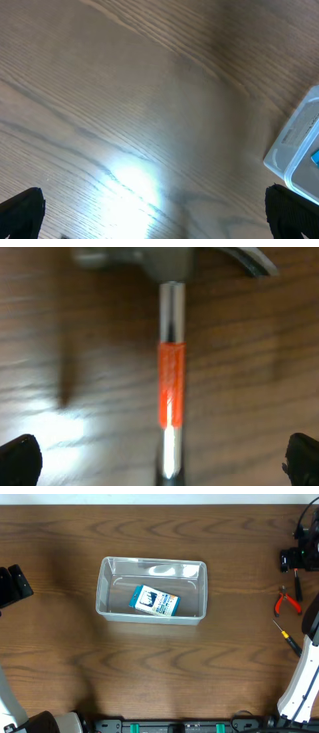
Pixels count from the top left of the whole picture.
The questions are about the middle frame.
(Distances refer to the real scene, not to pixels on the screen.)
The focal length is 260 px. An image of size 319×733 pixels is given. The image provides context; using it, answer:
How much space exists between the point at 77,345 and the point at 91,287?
0.024 metres

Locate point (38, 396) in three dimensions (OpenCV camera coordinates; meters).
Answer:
(-0.051, 0.013, 0.110)

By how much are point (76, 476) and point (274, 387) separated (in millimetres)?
100

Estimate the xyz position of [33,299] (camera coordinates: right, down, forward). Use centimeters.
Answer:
(-4.7, -2.5, 9.7)

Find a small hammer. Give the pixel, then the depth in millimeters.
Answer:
(173, 344), 98 millimeters

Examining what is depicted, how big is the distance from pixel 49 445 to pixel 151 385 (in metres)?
0.054

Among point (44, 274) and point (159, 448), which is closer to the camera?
point (44, 274)

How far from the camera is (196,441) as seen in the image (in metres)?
0.122

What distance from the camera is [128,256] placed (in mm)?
89

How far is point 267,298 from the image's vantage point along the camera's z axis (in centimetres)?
10.3

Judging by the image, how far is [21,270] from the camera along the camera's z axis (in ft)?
0.306

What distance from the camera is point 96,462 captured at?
122 mm

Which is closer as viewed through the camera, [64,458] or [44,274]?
[44,274]

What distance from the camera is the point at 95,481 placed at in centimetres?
12.6

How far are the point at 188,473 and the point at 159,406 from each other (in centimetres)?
4.2

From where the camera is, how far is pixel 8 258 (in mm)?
92

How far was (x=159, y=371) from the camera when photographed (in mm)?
103
